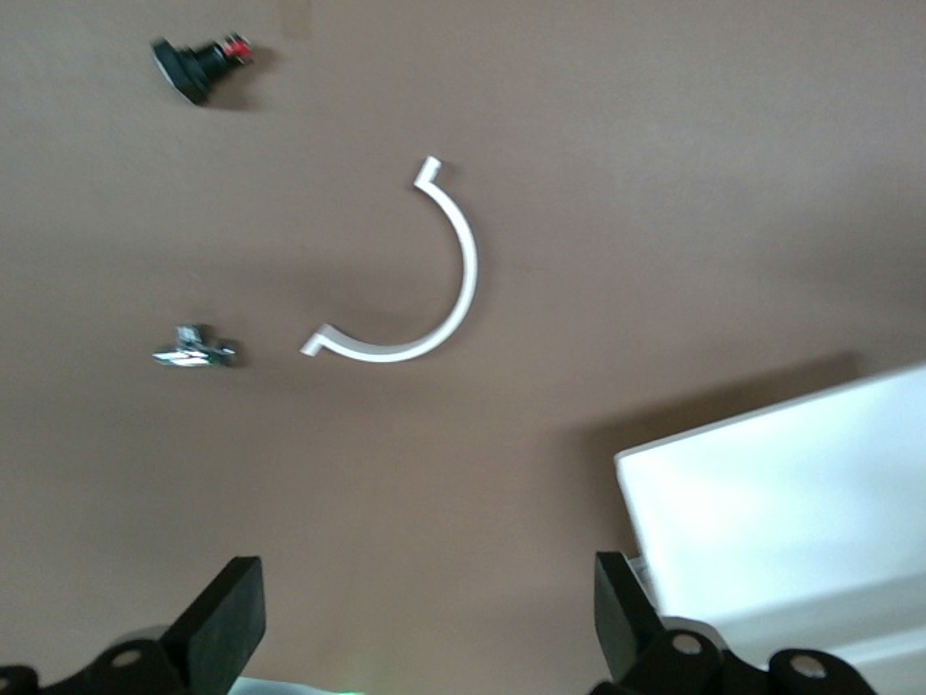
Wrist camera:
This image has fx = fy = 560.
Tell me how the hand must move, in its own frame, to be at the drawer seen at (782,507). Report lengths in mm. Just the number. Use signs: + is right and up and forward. [+259, -84, +271]
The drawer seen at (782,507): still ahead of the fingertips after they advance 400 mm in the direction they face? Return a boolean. false
